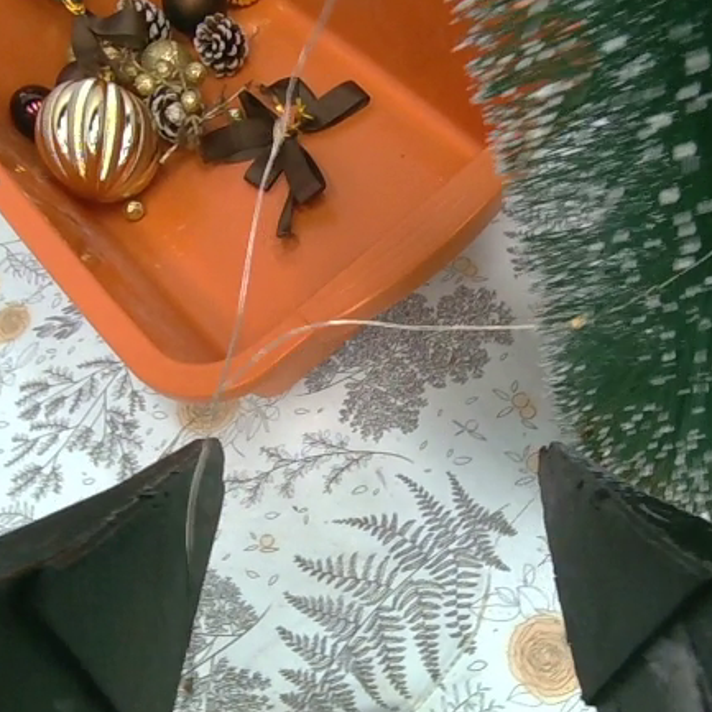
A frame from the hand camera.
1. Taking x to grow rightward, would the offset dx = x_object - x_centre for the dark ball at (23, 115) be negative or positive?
negative
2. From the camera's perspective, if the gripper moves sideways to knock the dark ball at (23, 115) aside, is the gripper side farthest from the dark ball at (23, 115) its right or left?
right
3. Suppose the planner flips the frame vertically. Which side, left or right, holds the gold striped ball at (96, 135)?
left
